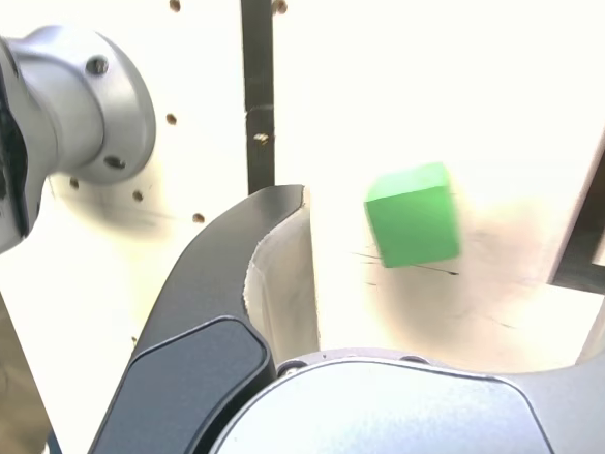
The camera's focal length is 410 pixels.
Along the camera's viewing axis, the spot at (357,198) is 25 centimetres out.
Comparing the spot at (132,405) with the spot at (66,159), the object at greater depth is the spot at (66,159).
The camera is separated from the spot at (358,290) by 28 centimetres.
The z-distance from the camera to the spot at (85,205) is 32 centimetres.
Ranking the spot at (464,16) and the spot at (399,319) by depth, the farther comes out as the spot at (399,319).
